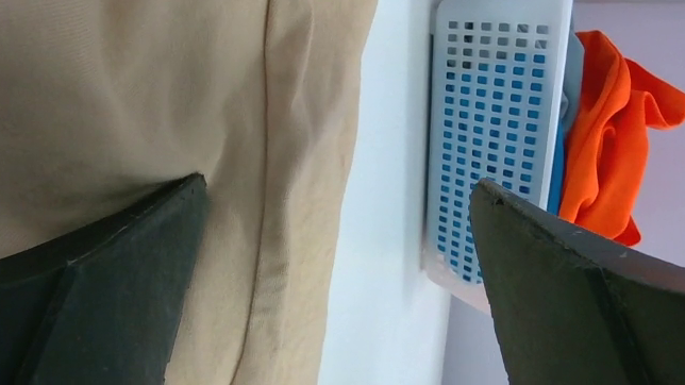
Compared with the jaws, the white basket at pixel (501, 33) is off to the right.
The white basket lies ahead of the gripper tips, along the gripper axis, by 19.5 centimetres.
